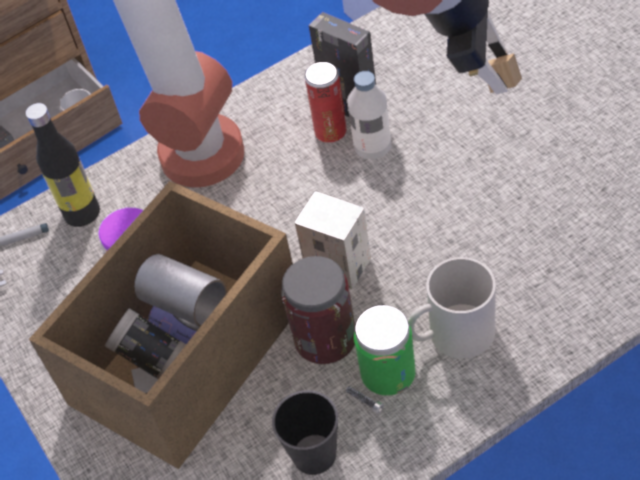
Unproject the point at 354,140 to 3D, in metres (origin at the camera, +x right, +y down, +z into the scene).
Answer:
(0.054, -0.157, 1.796)

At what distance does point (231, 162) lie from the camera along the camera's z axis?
180.1 centimetres

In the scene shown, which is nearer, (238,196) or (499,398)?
(499,398)

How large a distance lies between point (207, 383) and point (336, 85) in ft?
1.728

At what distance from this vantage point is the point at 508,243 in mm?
1674

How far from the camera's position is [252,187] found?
1801 millimetres

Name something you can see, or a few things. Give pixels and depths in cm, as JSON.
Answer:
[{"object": "mug", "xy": [459, 294], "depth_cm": 159.4}, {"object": "jar", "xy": [385, 350], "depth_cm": 145.3}]

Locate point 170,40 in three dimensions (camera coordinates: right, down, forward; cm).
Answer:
(-21.3, -28.4, 162.0)

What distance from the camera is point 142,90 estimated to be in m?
3.266

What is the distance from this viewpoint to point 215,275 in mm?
1699

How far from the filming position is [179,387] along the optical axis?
1.428 m

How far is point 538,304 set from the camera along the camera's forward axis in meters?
1.603

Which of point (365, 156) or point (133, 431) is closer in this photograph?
point (133, 431)

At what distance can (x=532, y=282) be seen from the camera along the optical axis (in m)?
1.627

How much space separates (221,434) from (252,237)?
27.0 cm

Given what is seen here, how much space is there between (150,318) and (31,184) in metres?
1.625

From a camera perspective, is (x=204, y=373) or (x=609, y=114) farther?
(x=609, y=114)

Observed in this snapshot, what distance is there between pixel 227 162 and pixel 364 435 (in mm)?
518
